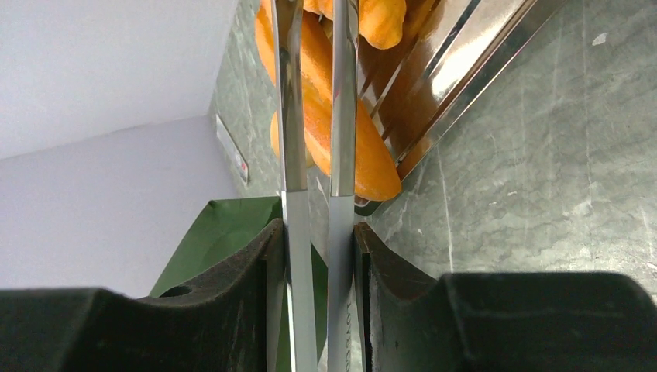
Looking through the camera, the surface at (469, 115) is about 21.9 centimetres away.
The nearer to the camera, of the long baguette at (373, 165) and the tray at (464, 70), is the tray.
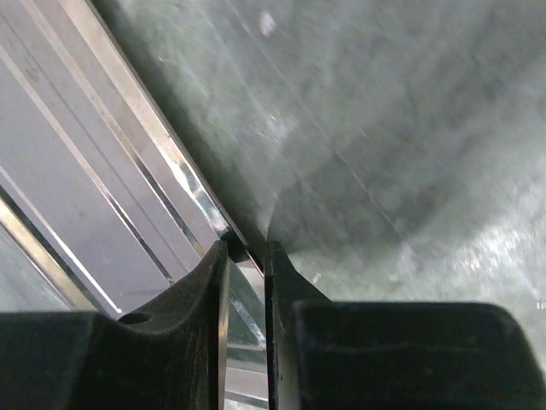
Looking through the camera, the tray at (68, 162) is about 19.8 centimetres away.
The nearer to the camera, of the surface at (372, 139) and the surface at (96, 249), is the surface at (372, 139).
